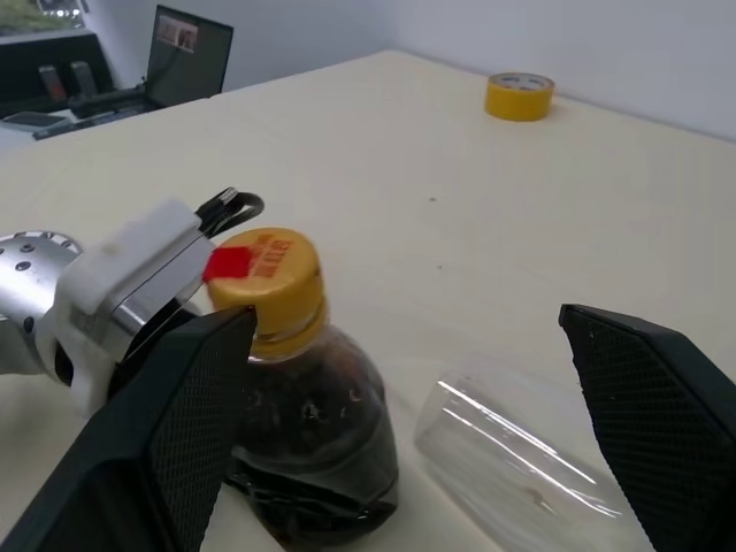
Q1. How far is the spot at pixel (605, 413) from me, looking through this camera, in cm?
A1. Around 9 cm

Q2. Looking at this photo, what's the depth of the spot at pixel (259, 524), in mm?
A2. Around 217 mm

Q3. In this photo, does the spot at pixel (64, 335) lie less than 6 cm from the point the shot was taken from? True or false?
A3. False

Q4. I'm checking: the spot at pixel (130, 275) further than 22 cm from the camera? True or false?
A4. False

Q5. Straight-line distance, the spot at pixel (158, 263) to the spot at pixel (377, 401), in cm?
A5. Around 9 cm

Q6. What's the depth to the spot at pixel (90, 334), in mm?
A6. Around 147 mm

